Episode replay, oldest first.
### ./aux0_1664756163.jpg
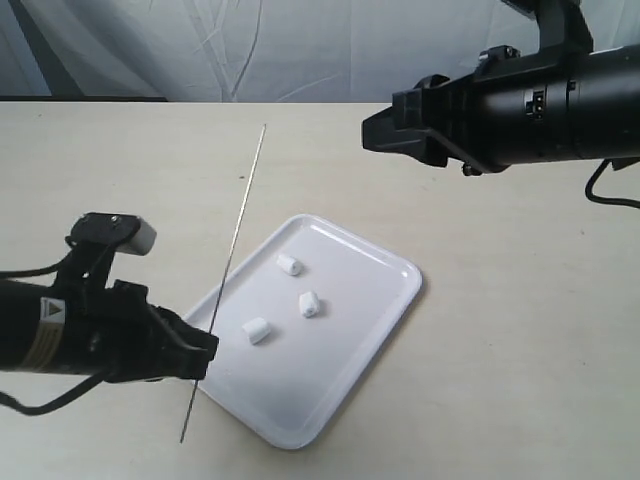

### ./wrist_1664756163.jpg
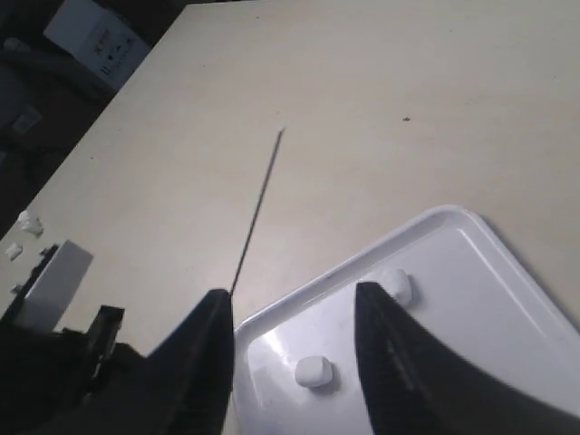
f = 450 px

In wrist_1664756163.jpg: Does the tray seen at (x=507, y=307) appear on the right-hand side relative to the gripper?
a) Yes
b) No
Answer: a) Yes
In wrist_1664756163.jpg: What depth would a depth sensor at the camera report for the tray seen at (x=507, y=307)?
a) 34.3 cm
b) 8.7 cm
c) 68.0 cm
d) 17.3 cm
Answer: a) 34.3 cm
